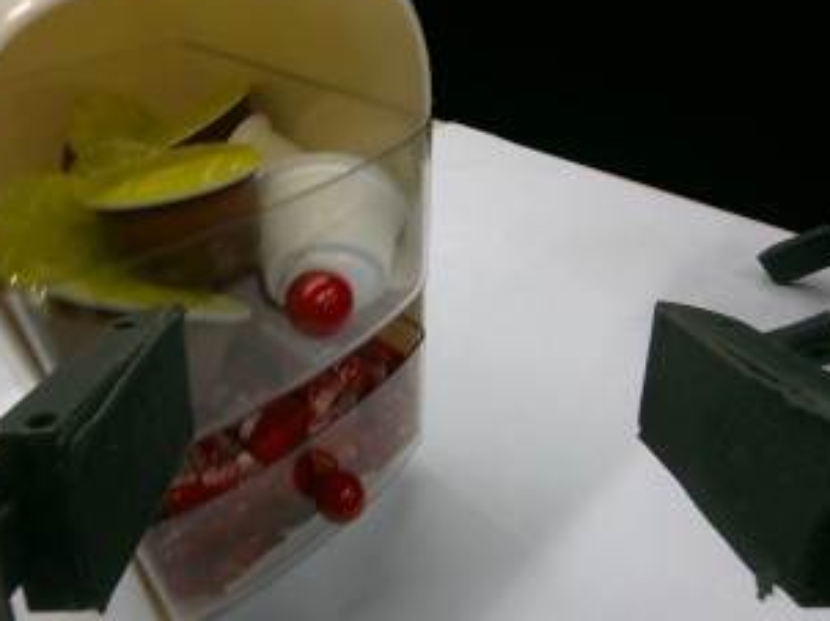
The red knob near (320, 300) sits 5.7 in from the camera.
